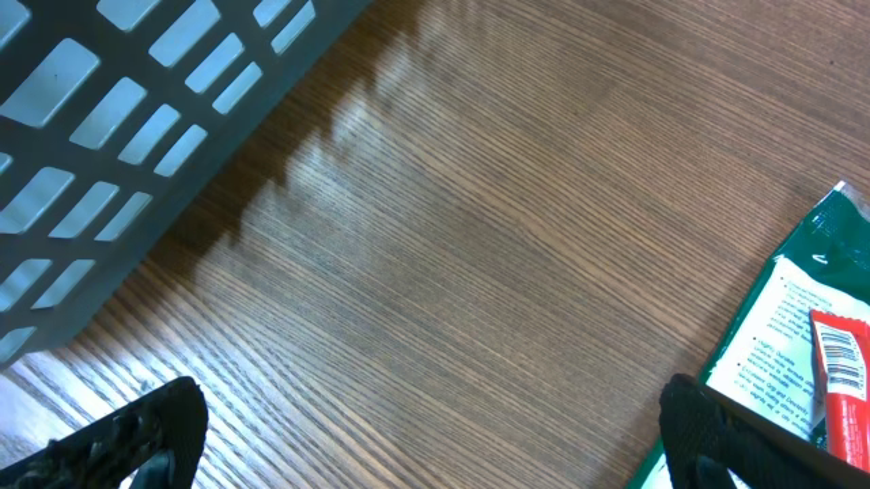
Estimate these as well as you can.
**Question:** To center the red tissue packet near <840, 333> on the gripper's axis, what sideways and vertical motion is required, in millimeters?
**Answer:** right 186 mm, down 53 mm

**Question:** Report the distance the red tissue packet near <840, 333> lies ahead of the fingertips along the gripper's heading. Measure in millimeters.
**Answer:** approx. 92 mm

